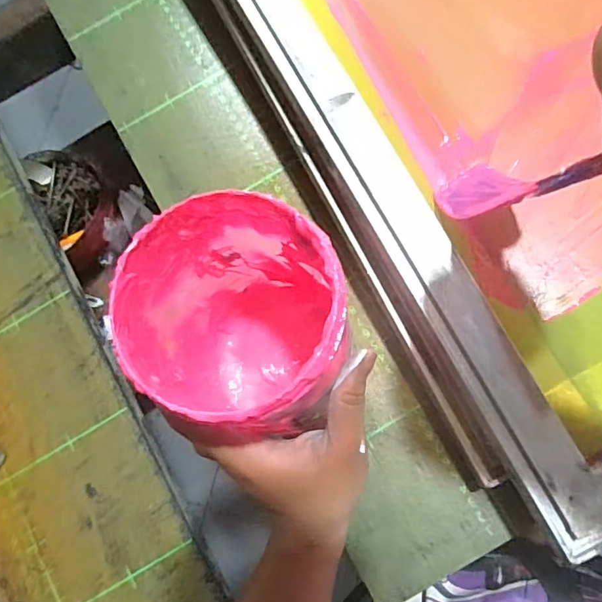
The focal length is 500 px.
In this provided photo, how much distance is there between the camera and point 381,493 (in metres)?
0.313

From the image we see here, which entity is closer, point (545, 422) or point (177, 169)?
point (545, 422)

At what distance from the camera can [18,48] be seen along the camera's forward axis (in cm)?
56.6

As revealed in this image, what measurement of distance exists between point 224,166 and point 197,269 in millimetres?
164

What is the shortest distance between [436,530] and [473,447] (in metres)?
0.061

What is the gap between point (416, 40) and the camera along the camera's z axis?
0.369m

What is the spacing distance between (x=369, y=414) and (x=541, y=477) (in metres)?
0.113

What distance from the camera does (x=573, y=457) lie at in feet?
0.841

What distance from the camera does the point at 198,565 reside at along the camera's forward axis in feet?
1.030

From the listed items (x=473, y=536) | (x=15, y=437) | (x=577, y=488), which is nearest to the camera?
(x=577, y=488)

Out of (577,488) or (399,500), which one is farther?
(399,500)

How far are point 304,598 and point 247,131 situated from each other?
0.331 metres

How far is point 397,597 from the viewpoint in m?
0.289

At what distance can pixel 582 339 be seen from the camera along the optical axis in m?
0.295

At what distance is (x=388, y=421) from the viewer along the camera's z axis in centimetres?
32.5

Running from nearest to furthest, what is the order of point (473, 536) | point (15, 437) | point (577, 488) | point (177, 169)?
point (577, 488)
point (473, 536)
point (15, 437)
point (177, 169)

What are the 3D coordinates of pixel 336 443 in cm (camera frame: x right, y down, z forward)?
(1.8, 7.2, 24.5)

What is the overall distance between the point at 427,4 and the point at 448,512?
348 mm

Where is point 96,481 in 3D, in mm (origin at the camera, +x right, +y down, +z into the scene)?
(-140, 124, 342)

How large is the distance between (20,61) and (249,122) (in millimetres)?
311

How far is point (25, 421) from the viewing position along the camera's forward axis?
1.206 ft

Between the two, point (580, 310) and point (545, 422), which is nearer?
point (545, 422)

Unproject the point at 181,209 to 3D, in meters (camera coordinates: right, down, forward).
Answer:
(-0.050, -0.037, 0.224)
